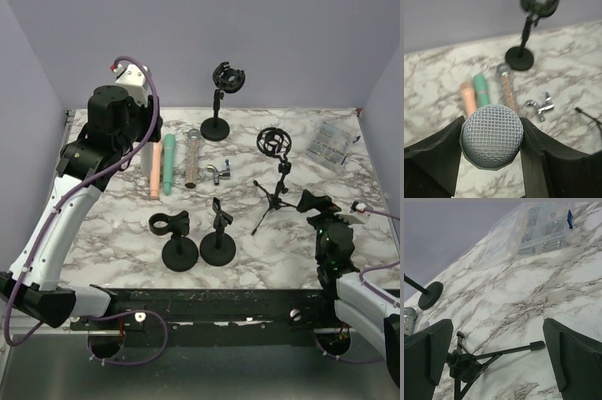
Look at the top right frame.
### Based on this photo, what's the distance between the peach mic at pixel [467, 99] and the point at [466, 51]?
21.7 cm

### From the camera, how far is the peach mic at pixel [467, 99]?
49.9 cm

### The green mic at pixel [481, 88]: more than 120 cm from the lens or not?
no

